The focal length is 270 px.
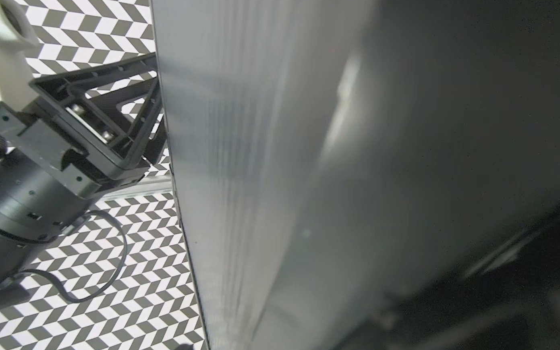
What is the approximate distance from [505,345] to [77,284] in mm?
820

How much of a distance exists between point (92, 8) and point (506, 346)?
2.236ft

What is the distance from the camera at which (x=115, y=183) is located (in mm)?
226

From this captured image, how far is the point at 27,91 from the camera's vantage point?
21.3 cm

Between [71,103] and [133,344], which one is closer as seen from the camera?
[71,103]

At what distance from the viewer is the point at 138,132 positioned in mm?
237

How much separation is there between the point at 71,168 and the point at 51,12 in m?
0.465

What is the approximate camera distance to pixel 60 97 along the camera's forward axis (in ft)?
0.706

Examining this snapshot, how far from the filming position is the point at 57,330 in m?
0.601

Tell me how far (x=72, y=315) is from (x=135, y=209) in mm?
266

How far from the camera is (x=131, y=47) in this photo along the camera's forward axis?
589 millimetres

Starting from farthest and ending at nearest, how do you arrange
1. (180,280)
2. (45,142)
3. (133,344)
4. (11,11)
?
1. (180,280)
2. (133,344)
3. (11,11)
4. (45,142)

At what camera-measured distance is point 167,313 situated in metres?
0.705

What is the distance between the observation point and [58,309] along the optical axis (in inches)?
24.37

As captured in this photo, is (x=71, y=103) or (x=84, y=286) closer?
(x=71, y=103)

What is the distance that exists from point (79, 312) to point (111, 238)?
17.0 centimetres

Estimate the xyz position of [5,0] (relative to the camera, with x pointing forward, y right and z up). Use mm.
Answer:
(224, -201, 119)

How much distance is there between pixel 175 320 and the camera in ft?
2.313

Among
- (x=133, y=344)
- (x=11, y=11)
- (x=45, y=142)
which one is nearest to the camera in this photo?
(x=45, y=142)

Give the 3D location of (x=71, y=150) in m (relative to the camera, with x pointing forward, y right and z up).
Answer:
(0.202, -0.143, 0.015)

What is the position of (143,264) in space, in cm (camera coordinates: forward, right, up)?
(73.6, -35.7, -22.2)

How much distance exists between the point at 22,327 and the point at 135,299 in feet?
0.648

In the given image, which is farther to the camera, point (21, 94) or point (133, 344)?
point (133, 344)
